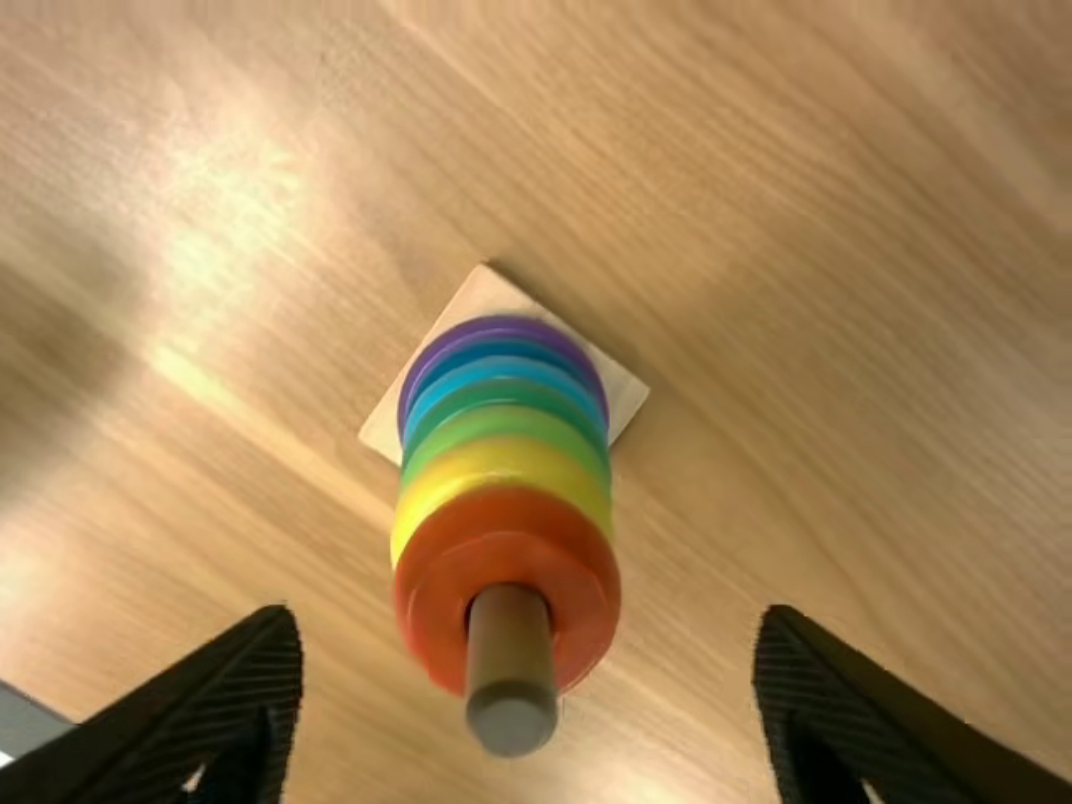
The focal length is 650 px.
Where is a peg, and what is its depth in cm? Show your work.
Position in the image: (508, 645)
Edges: (466, 670), (553, 670)
Apparent span = 553 − 466 = 87 px
Actual span ≈ 1.3 cm
Depth = focal length × actual span / apparent span = 650 × 1.3 / 87 = 9.7 cm
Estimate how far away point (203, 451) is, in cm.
27.4
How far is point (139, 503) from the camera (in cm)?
27.9
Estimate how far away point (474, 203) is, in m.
0.251
